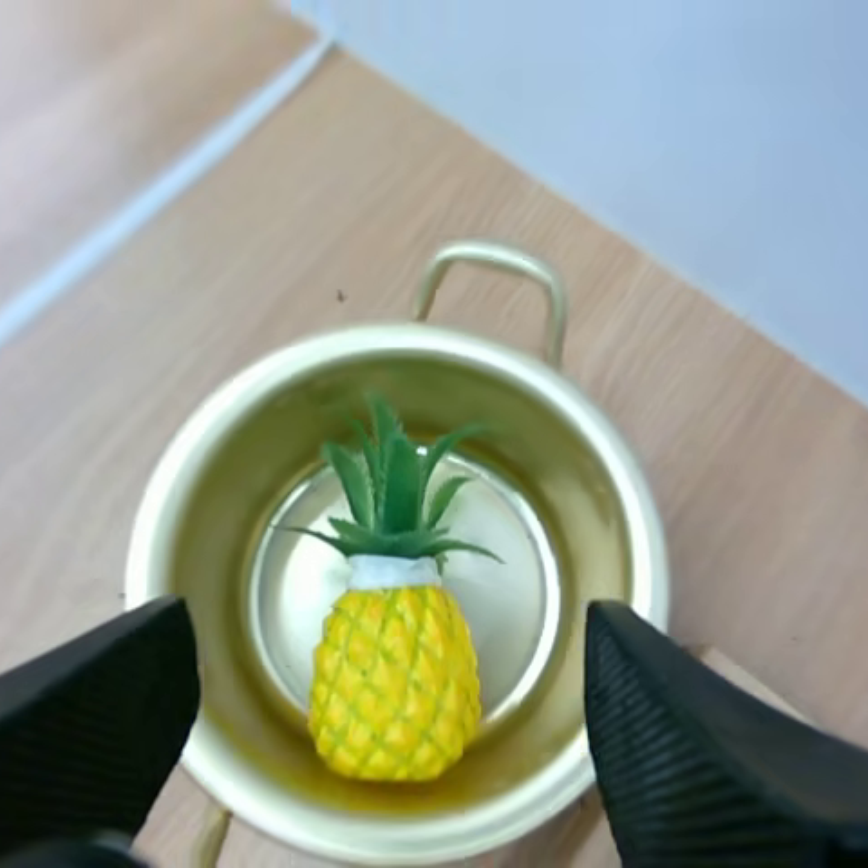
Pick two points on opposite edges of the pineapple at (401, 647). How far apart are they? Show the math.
True size ~ 12.1 cm
Opposite edges: (386, 405), (410, 780)
Apparent size = sqrt((410 - 386)**2 + (780 - 405)**2) = 376 px
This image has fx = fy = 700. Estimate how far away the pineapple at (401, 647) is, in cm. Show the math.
Distance = focal length * true size / apparent size = 700 * 12.1 / 376 = 22.5 cm
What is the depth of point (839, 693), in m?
0.280
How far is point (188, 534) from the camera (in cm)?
22.3
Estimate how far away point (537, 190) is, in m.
0.351
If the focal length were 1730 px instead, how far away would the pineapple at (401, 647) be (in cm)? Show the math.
Distance = focal length * true size / apparent size = 1730 * 12.1 / 376 = 55.7 cm
